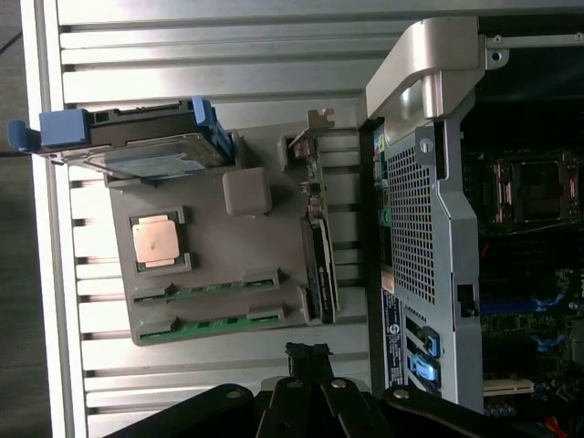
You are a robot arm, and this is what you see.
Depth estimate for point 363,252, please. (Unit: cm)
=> 37.7cm.
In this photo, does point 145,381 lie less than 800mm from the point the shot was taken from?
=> Yes.
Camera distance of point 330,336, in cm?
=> 38.2cm.
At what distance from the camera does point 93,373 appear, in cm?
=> 37.9cm.
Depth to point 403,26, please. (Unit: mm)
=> 380mm.
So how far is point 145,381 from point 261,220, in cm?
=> 21.2cm.
